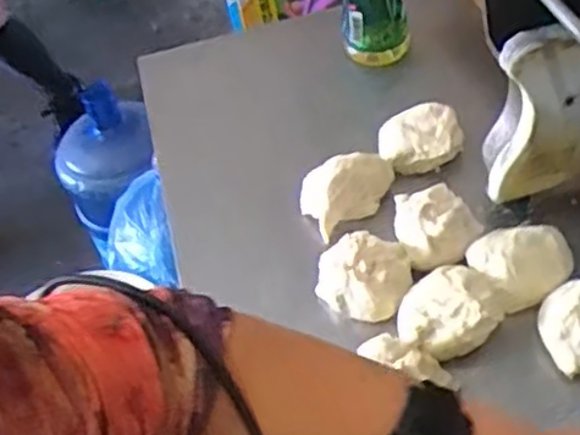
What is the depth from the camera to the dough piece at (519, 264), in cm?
63.7
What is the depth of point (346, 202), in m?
0.69
